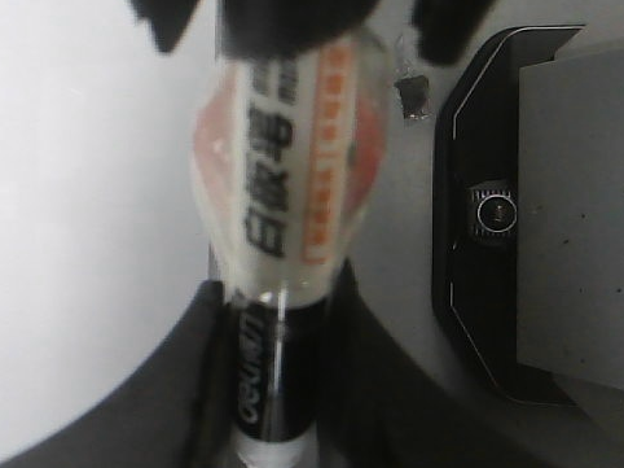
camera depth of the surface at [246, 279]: 0.105 meters
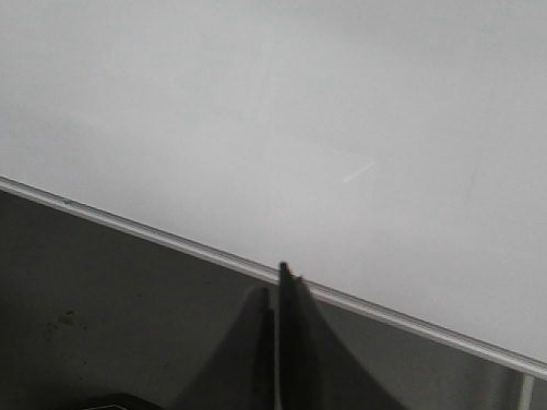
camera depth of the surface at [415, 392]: 1.112 meters
